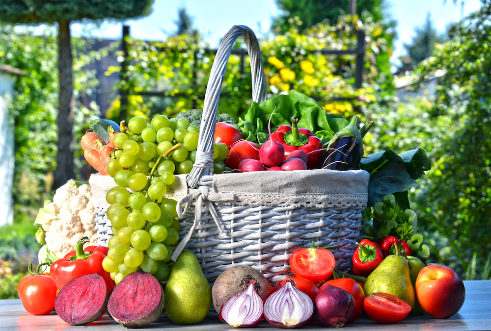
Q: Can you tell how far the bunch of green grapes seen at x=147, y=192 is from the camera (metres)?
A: That's 0.848 metres.
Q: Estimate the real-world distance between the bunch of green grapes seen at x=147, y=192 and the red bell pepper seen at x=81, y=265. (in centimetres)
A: Roughly 14.7 centimetres.
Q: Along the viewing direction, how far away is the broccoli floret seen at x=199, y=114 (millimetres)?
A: I'd say 1075 millimetres.
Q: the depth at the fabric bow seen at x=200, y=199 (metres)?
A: Depth: 0.825 metres.
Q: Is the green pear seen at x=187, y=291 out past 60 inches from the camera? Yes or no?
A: no
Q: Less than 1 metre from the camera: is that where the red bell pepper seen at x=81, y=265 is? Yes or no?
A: yes
